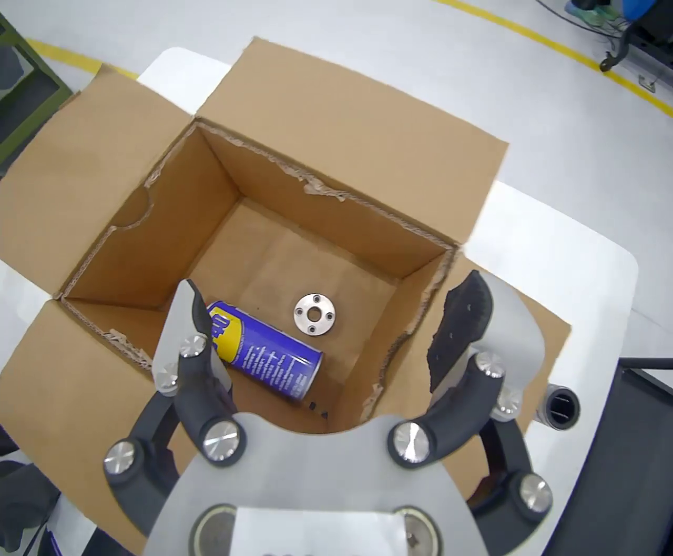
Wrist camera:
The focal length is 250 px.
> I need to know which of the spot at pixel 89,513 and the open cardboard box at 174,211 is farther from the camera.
The open cardboard box at 174,211
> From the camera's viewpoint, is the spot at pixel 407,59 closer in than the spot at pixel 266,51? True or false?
False
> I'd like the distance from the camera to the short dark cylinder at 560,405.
29.0cm
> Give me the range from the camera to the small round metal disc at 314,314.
35.9cm
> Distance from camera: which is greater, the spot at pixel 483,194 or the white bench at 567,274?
The white bench at 567,274
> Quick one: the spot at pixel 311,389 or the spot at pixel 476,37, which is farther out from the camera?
The spot at pixel 476,37
